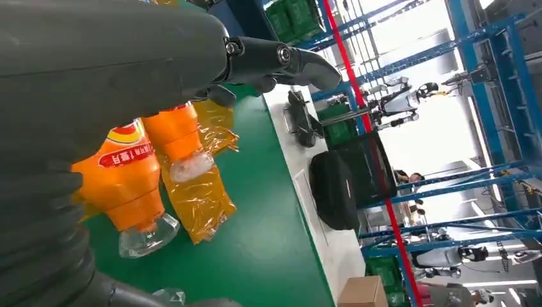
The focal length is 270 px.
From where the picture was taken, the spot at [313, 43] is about 92.3 inches away.
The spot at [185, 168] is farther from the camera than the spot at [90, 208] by 2.7 inches.
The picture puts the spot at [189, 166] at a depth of 13.9 inches.
